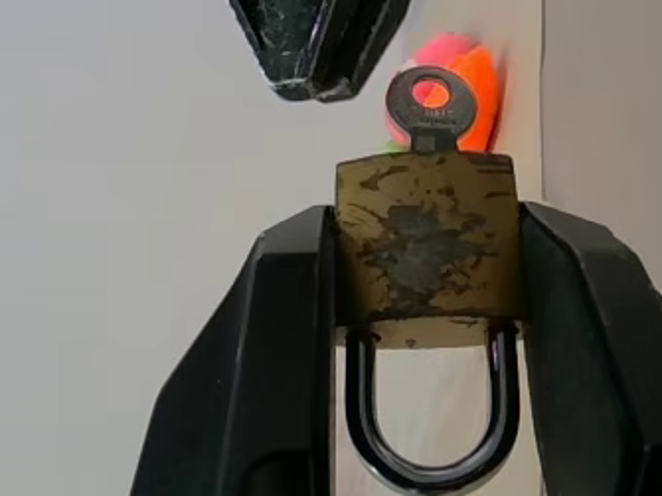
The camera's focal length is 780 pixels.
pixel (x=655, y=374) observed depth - 2.6 in.
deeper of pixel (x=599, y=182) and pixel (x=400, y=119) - Pixel (x=599, y=182).
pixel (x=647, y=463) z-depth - 2.4 in.
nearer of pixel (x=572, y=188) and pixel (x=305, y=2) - Pixel (x=305, y=2).
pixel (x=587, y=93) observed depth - 14.5 in.
